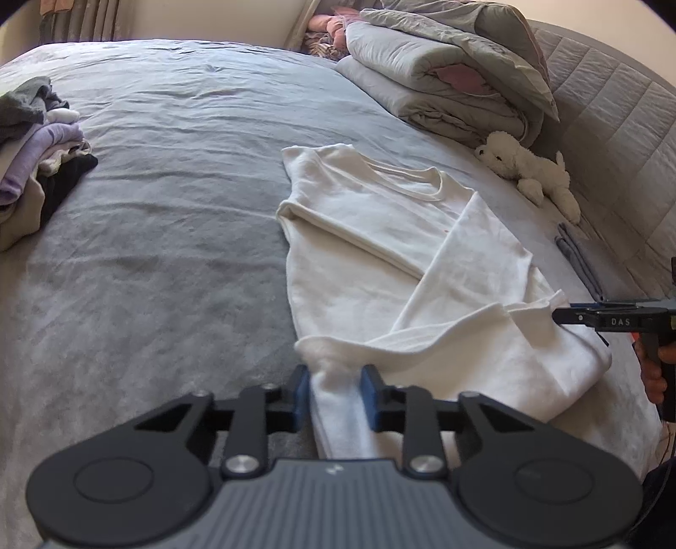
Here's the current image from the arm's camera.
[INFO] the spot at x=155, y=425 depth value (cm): 7.4
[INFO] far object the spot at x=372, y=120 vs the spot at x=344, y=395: spot at x=372, y=120
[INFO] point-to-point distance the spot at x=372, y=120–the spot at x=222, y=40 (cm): 199.1
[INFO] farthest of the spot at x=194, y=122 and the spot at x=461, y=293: spot at x=194, y=122
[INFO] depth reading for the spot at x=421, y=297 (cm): 23.5
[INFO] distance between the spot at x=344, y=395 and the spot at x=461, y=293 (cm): 15.5
